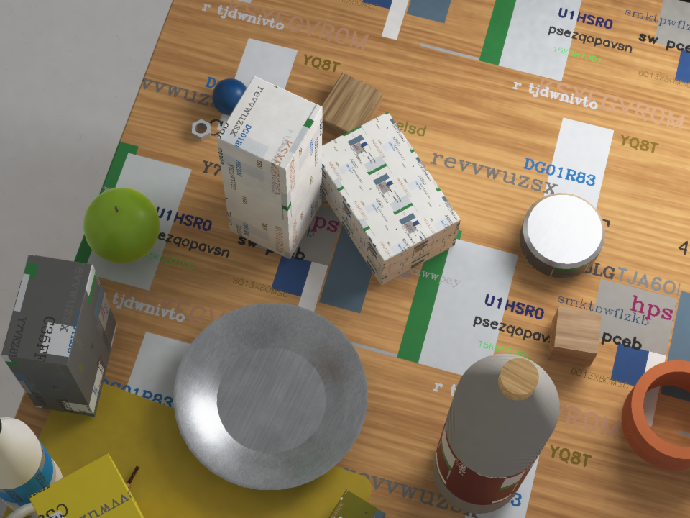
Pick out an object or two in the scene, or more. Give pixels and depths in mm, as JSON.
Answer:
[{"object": "can", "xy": [562, 235], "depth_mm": 1436}, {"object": "cube", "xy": [574, 336], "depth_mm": 1387}]

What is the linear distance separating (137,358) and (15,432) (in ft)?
0.735

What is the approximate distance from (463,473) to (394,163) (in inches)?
13.57

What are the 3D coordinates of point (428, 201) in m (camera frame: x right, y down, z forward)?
(0.085, -0.058, 1.411)

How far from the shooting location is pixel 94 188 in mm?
2334

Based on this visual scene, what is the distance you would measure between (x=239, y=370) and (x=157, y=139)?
0.279m

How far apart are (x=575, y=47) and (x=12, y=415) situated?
3.636ft

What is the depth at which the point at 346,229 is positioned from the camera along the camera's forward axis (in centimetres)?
146.6

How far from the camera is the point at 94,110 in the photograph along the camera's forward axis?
7.838ft

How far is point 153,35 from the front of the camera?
244.6cm

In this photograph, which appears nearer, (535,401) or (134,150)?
(535,401)

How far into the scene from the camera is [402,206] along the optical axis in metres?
1.408

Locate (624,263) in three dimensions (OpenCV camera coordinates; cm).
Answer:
(29.3, 0.5, 146.3)

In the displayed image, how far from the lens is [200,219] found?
1.473 metres

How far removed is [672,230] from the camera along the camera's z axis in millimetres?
1479

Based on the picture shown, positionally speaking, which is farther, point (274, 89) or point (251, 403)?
point (251, 403)

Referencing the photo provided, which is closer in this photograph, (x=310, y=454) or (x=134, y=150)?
(x=310, y=454)

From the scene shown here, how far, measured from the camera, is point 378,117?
144.5 cm
